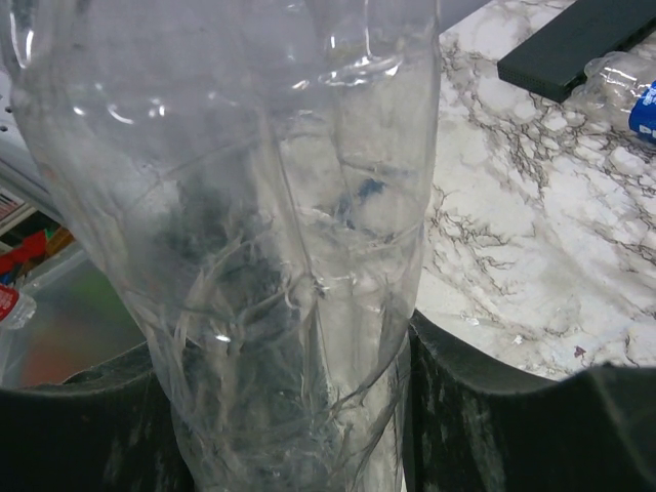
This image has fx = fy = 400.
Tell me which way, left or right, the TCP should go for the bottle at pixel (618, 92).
right
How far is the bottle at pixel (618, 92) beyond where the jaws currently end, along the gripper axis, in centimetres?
approximately 28.5 centimeters
